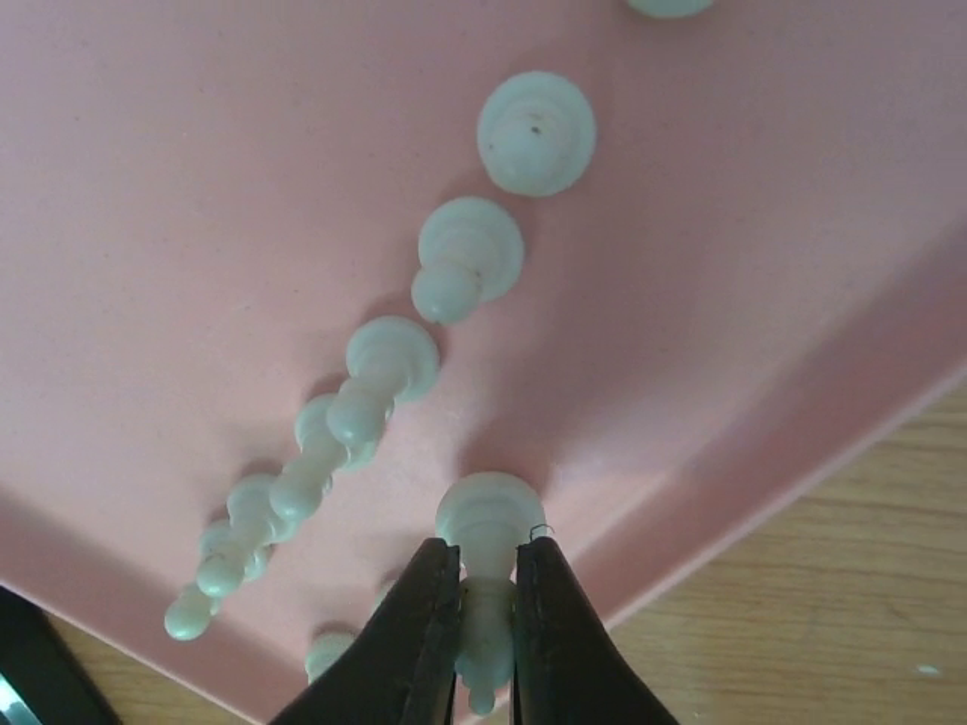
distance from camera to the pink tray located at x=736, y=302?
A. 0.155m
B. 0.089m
B. 0.089m
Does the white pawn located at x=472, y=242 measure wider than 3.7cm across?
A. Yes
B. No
B. No
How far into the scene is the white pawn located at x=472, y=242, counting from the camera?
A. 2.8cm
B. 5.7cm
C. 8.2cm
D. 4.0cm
C. 8.2cm
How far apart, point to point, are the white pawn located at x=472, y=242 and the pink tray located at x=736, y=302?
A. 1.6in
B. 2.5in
A. 1.6in
